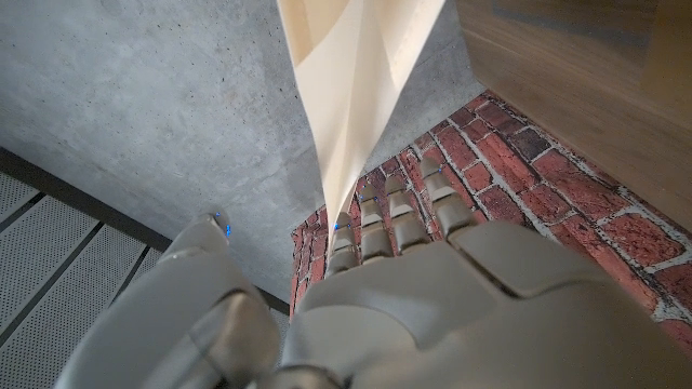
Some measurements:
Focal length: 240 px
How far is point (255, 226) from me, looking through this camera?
122.1 centimetres

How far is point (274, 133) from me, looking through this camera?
93.6 centimetres

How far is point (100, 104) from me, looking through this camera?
83.8 centimetres

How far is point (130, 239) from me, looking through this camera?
110.1 centimetres

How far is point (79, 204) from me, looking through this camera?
100.3 centimetres

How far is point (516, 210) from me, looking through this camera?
55.7 centimetres

